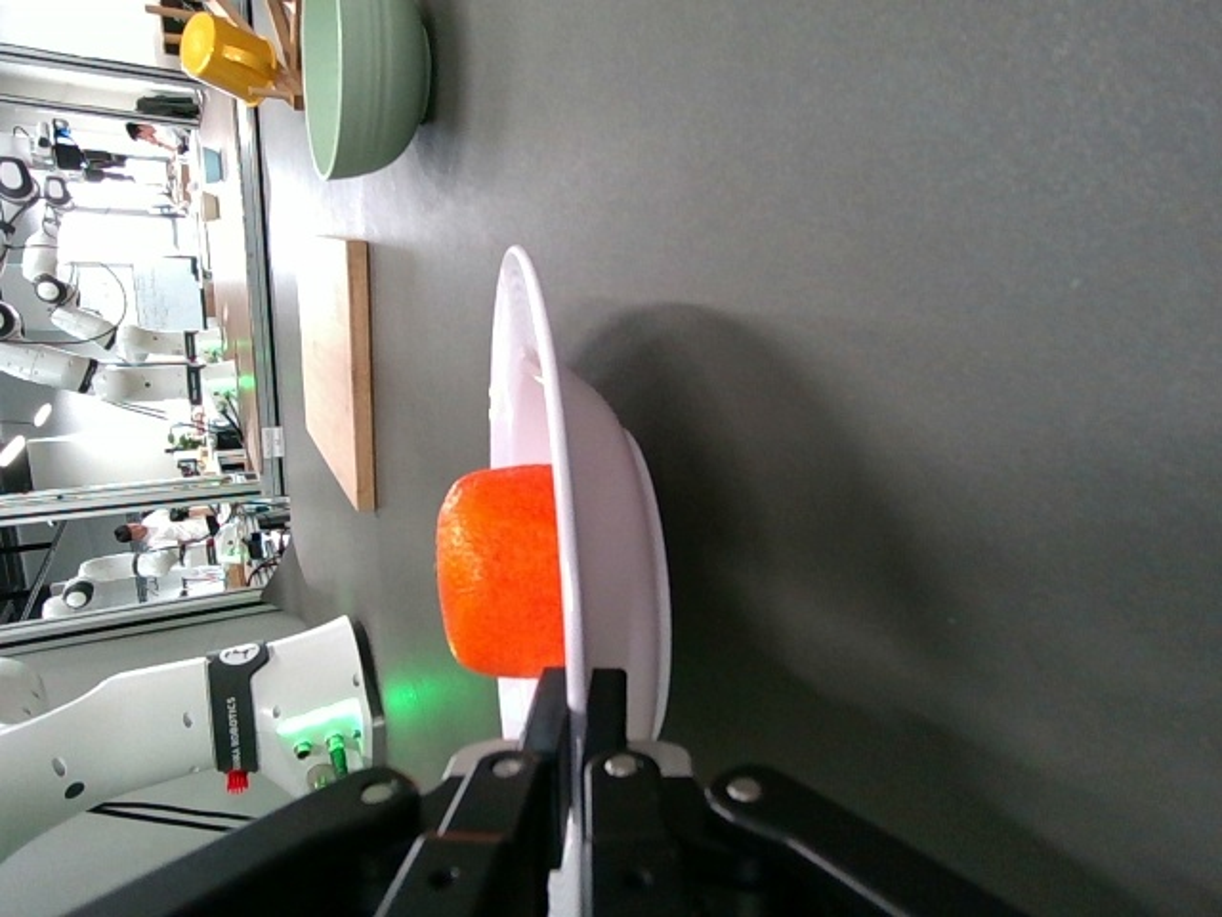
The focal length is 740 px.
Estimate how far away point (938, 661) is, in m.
0.160
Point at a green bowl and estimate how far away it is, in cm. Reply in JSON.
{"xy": [367, 65], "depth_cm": 38.4}
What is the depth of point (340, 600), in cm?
89.8
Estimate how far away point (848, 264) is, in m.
0.173
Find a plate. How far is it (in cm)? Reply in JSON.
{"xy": [569, 421], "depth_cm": 16.8}
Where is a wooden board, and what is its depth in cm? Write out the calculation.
Position in the image: (333, 266)
Edge pixels: (332, 239), (339, 481)
Span in pixels = sqrt((339 - 332)**2 + (481 - 239)**2) = 242 px
Real span ~ 23.3 cm
Depth = focal length * real span / span in pixels = 740 * 23.3 / 242 = 71.2 cm
